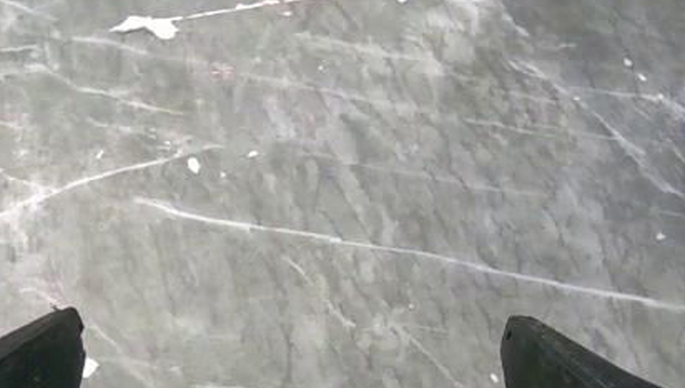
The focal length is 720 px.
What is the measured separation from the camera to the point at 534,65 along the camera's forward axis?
37.8cm

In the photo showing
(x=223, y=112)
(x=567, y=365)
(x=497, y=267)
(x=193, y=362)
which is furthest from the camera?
(x=223, y=112)

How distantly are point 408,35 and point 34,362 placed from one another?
0.296 m

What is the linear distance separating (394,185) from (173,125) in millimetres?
113

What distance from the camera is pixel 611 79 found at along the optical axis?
377mm

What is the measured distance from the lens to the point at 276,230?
1.114 feet

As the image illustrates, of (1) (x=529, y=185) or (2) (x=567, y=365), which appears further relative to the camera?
(1) (x=529, y=185)

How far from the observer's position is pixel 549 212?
0.348 meters

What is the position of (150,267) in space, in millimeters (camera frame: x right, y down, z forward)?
(-89, 34, 330)

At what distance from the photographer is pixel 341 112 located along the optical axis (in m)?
0.364

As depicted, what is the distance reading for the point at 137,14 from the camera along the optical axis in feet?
1.249

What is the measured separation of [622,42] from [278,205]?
0.653 ft

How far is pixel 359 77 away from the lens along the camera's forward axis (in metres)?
0.371

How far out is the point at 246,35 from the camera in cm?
37.8

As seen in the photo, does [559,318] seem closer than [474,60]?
Yes

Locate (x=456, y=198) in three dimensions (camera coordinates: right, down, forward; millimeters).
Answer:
(54, 3, 349)

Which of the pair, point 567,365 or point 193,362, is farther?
point 193,362

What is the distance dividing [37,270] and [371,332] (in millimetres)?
157

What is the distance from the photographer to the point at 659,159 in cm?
36.1

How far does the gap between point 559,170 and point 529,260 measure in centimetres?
4.9

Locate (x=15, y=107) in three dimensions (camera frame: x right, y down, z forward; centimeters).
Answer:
(-16.4, -4.3, 35.8)

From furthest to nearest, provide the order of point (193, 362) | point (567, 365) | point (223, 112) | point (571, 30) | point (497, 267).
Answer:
point (571, 30), point (223, 112), point (497, 267), point (193, 362), point (567, 365)

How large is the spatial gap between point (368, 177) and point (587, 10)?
0.498ft
